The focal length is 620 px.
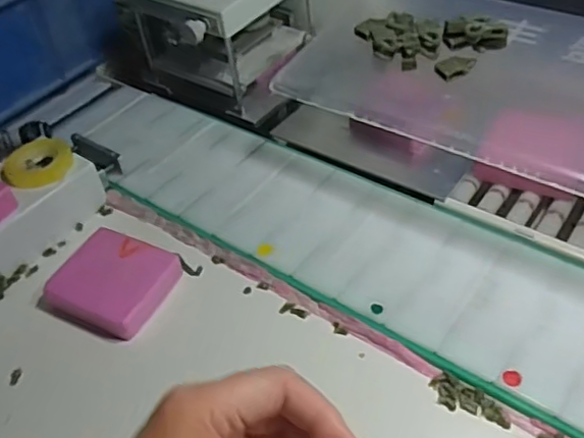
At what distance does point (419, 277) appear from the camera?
0.43 metres

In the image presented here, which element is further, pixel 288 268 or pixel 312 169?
pixel 312 169

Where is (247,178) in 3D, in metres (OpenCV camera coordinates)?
(-0.038, -0.034, 0.518)

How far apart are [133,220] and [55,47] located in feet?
0.85

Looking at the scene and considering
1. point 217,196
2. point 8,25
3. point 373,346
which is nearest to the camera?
point 373,346

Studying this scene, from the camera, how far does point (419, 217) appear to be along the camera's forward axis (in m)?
0.47

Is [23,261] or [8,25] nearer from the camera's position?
[23,261]

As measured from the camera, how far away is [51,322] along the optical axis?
44.1cm

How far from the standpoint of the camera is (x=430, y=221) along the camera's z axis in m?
0.46

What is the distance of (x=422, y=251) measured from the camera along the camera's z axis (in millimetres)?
441

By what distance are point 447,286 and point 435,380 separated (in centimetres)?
6.8

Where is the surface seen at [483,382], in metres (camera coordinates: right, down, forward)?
(0.115, 0.098, 0.370)

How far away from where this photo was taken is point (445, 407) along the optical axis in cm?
36.6

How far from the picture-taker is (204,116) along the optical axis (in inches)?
23.23

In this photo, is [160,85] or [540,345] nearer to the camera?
[540,345]

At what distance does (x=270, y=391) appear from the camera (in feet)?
0.83

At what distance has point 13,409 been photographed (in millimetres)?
401

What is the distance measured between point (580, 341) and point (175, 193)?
0.32 m

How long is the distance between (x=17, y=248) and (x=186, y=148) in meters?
0.17

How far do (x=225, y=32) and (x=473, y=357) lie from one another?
33.8 centimetres

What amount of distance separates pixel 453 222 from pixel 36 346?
31.2 cm

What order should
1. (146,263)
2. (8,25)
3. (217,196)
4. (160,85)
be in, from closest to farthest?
(146,263)
(217,196)
(8,25)
(160,85)

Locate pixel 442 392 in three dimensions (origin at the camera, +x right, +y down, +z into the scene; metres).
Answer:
(0.091, 0.105, 0.372)
